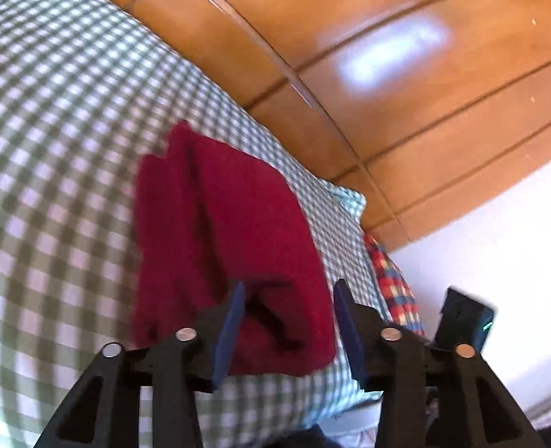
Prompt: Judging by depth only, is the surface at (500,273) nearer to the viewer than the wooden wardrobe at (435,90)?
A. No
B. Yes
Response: A

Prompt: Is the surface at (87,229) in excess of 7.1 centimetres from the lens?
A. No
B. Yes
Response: B

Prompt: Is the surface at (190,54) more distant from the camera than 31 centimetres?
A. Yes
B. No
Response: A

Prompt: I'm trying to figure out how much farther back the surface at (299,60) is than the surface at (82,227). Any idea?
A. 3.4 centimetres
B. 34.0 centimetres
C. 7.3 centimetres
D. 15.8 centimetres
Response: B

